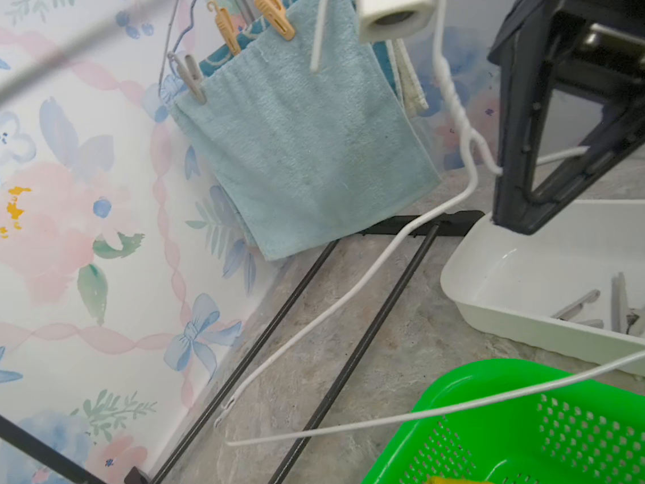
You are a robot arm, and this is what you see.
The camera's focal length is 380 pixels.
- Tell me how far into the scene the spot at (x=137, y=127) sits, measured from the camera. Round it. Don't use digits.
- twenty-four inches
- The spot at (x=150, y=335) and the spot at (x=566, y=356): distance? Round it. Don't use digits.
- twenty-two inches
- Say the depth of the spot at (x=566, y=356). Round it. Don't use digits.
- seventeen inches
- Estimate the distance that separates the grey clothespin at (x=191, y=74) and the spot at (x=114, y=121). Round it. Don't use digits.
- six inches
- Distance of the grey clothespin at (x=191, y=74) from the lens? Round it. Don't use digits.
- twenty-one inches
